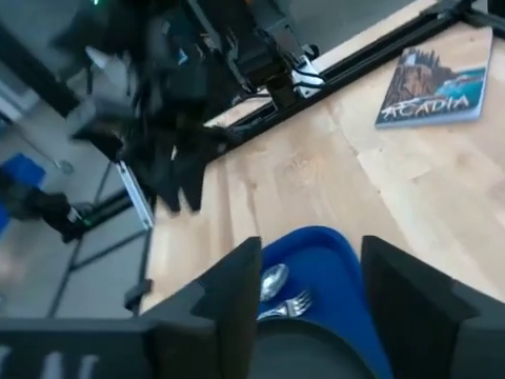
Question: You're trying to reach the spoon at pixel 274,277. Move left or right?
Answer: That's left.

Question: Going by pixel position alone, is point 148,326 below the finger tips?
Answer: Yes.

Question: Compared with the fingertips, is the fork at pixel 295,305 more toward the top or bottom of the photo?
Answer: The fork at pixel 295,305 is nearer the bottom of the photo than the fingertips.

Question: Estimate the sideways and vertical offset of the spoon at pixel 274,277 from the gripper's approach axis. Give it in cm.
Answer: Go 1.4 centimeters left and 20.4 centimeters down.

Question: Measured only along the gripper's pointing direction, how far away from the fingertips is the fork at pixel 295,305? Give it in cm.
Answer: Approximately 24.2 centimeters.

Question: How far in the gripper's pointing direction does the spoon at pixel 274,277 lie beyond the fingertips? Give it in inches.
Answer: Approximately 11.1 inches.

